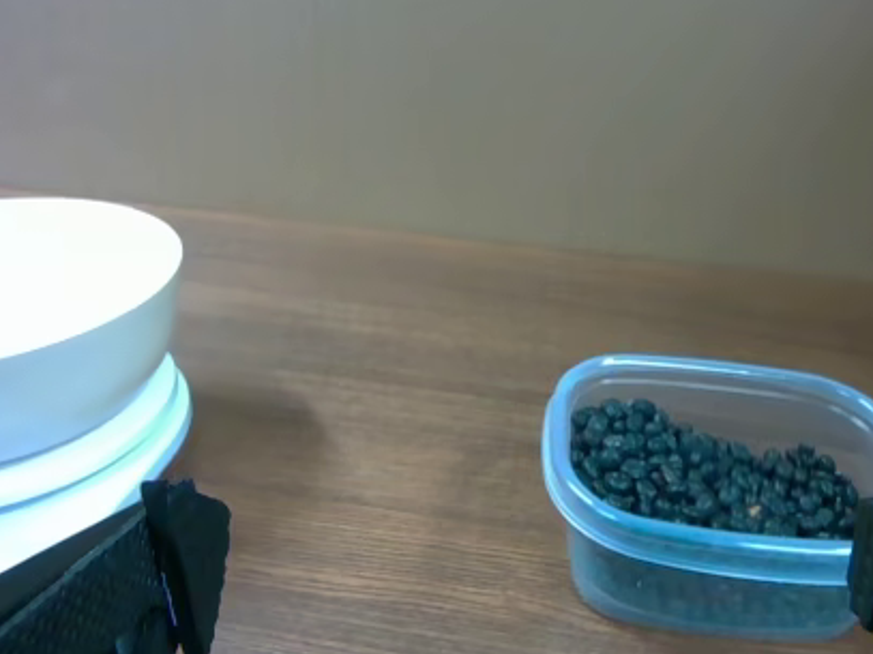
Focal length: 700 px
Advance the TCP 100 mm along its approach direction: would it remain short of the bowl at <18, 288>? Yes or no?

Yes.

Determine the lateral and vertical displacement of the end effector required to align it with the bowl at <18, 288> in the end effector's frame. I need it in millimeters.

280 mm left, 89 mm down.

